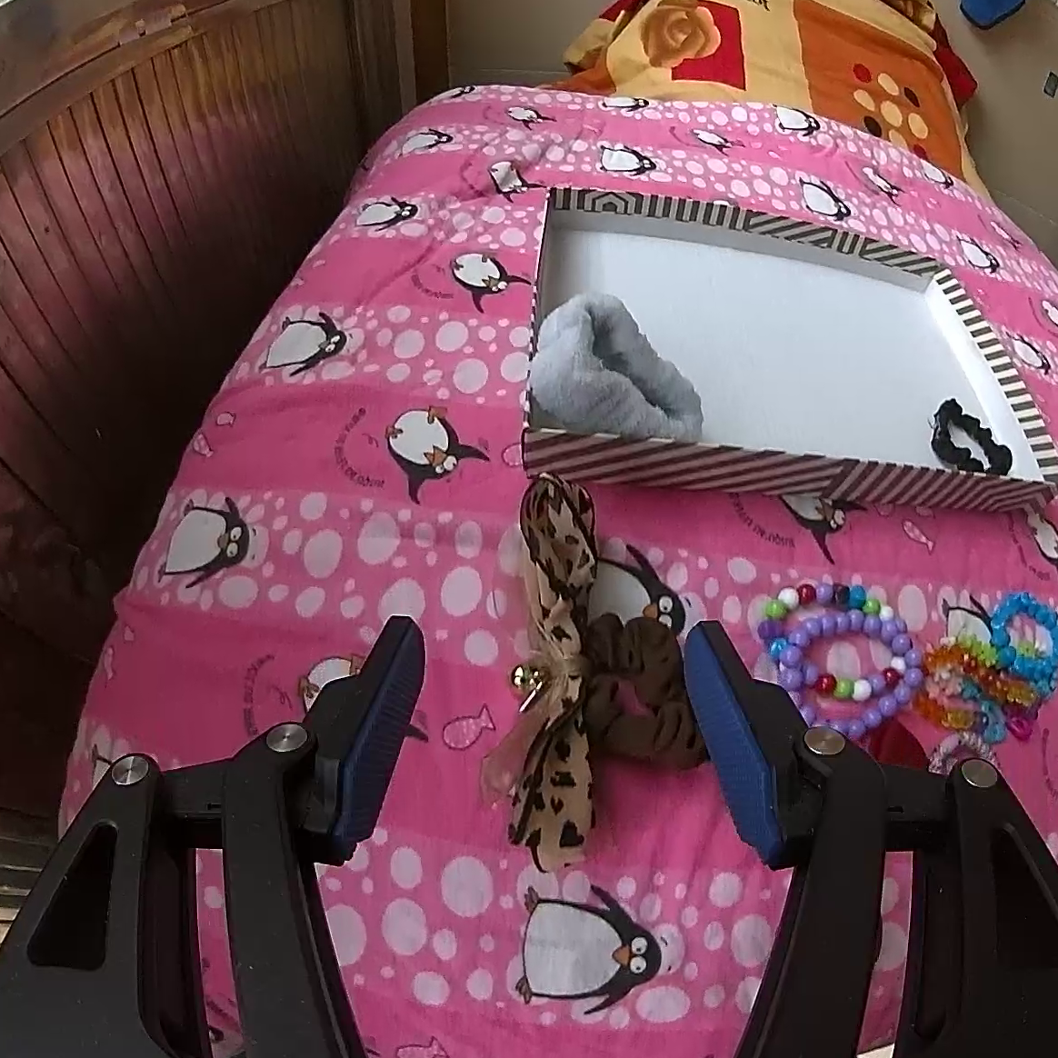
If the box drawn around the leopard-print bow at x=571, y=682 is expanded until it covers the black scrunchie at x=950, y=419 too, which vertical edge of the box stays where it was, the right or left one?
Left
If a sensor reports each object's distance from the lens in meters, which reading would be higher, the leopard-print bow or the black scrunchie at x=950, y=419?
The black scrunchie
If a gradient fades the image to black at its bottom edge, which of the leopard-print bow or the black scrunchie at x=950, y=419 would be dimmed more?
The leopard-print bow
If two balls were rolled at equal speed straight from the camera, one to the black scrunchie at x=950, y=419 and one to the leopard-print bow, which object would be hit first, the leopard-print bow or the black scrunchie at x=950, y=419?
The leopard-print bow
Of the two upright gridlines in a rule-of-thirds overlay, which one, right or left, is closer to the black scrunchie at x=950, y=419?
Right
